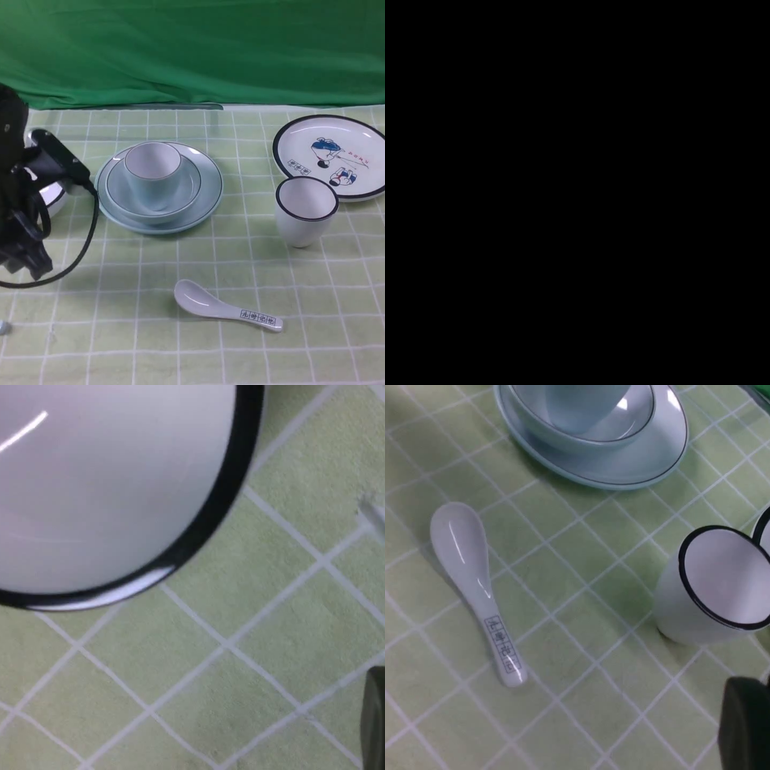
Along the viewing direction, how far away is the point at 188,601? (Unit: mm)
177
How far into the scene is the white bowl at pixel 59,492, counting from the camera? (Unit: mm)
152
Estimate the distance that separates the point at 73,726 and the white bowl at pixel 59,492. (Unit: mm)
111
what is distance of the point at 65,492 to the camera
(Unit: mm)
152
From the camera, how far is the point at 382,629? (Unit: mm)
161
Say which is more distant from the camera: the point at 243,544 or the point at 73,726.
point at 73,726
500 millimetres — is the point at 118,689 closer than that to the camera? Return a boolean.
true
